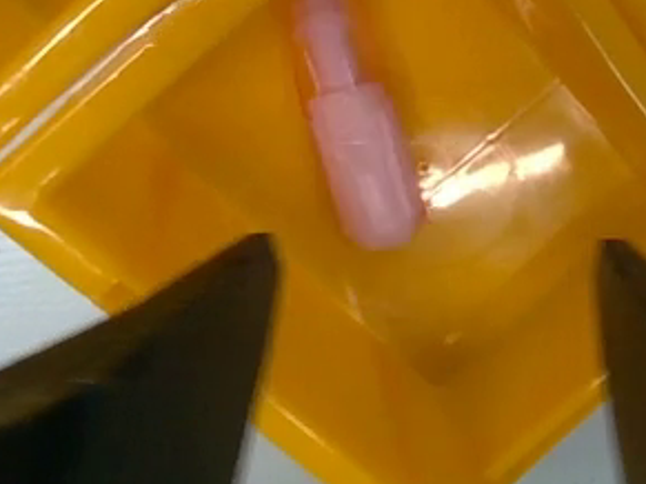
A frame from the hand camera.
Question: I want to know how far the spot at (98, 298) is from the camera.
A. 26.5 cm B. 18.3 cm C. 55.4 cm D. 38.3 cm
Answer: B

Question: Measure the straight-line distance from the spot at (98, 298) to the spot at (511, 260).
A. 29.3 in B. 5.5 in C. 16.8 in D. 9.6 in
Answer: B

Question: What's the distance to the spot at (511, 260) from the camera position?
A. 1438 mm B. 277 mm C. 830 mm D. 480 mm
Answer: B

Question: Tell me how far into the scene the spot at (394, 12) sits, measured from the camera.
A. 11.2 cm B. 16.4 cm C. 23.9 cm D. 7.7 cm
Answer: C

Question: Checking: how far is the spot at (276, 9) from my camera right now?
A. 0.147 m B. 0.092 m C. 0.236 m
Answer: C

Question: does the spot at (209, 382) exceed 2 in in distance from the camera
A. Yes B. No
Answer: A

